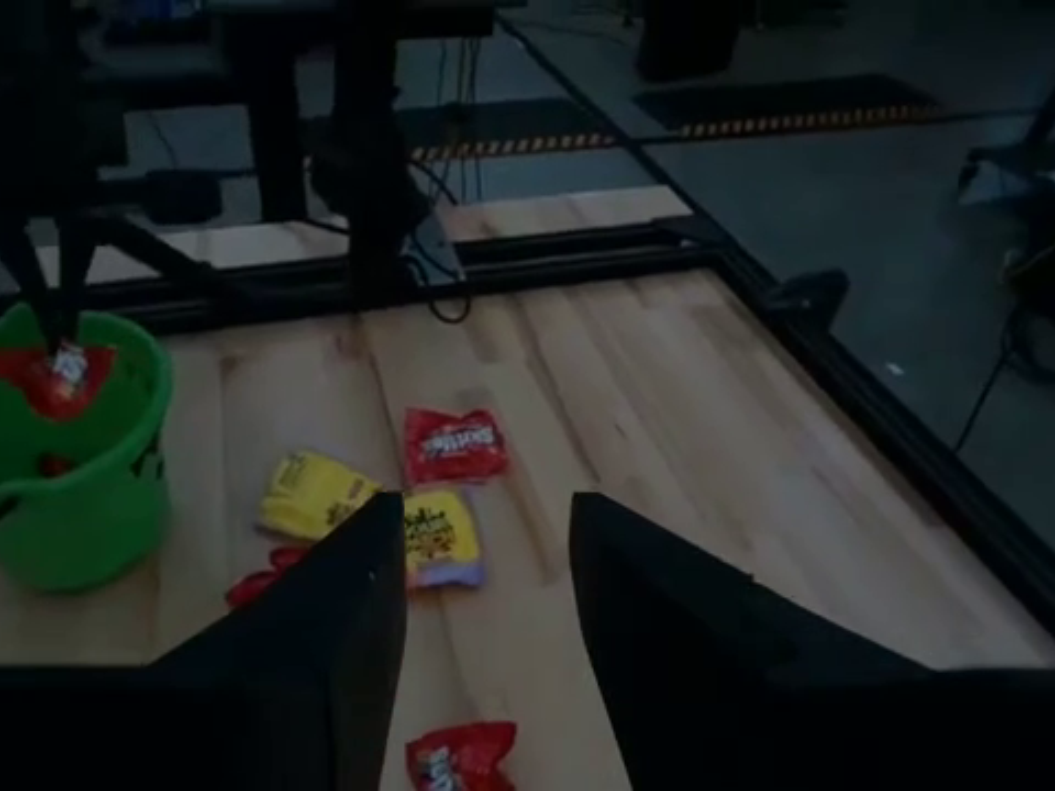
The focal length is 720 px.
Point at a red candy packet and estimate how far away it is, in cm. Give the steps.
Pixel: (453, 756)
Edge pixels: (407, 755), (504, 755)
Size in the image = 504 - 407 = 97 px
Actual size ≈ 5.4 cm
Distance from the camera = focal length · actual size / size in the image = 720 · 5.4 / 97 = 40.1 cm
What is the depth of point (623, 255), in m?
0.768
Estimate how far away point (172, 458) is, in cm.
56.2
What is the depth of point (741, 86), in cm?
348.8
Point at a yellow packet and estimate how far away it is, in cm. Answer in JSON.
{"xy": [317, 493], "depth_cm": 52.1}
